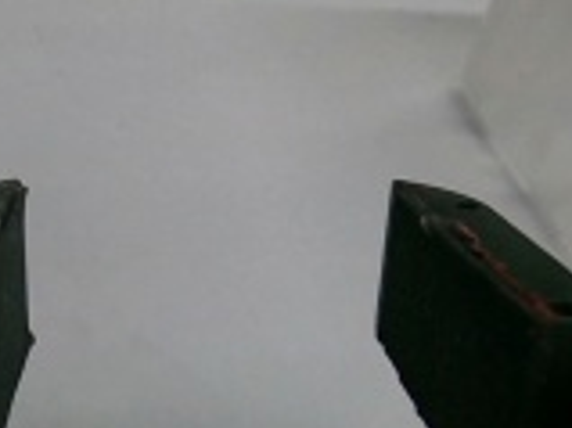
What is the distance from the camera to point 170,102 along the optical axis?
10.44 inches

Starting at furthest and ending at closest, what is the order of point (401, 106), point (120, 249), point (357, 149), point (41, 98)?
point (401, 106) → point (357, 149) → point (41, 98) → point (120, 249)

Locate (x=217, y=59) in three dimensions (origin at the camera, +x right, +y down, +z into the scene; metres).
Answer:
(-0.026, -0.057, 0.289)

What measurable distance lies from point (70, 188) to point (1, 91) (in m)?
0.048

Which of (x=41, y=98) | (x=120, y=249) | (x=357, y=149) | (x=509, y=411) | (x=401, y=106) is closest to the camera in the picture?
(x=509, y=411)

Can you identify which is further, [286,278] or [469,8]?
[469,8]

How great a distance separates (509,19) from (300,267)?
121 millimetres

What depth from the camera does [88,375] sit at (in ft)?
0.611

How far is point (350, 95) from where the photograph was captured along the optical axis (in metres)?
0.298

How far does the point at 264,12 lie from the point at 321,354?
0.160 metres

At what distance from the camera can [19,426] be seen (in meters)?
0.172

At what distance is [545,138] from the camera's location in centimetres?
27.7

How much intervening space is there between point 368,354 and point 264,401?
0.117ft

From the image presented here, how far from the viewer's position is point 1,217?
88 millimetres

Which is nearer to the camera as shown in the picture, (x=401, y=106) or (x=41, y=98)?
(x=41, y=98)

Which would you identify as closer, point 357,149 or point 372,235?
point 372,235

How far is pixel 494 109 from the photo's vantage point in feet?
0.974

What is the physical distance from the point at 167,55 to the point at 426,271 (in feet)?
0.672

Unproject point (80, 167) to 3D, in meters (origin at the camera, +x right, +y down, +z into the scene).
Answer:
(-0.062, -0.014, 0.232)

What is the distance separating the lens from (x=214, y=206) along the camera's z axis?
238mm

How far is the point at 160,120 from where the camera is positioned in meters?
0.257

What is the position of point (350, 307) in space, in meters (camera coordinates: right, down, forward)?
(0.017, 0.026, 0.229)

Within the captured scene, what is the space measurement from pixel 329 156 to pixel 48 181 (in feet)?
0.316
